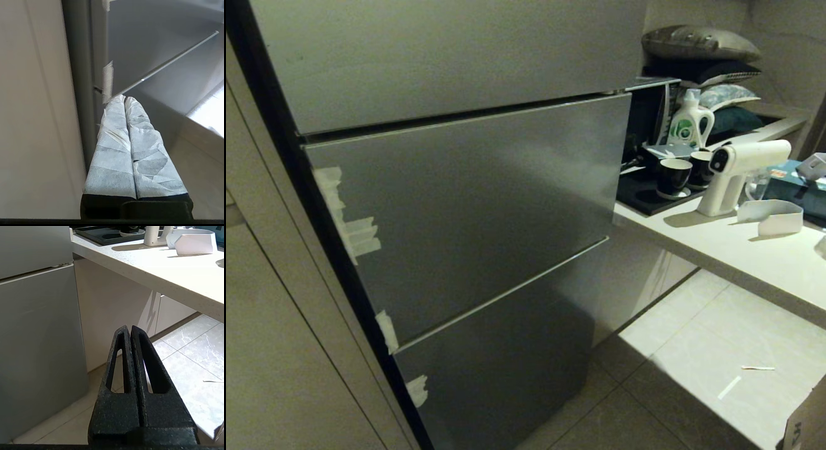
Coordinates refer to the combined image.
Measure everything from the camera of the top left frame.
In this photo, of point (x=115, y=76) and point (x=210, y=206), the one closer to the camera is point (x=115, y=76).
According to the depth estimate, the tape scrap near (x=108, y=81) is 472 mm from the camera.
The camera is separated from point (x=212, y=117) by 1580 mm.
